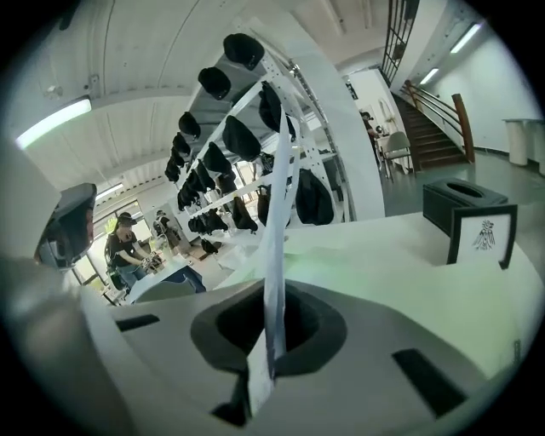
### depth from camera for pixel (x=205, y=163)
Depth: 74.2 cm.

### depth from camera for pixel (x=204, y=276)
Depth: 203.5 cm.

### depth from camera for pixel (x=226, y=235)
Depth: 135.7 cm.

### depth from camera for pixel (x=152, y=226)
Depth: 310.6 cm.

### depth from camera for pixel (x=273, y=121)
Depth: 42.8 cm.

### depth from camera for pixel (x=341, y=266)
Depth: 25.9 cm.

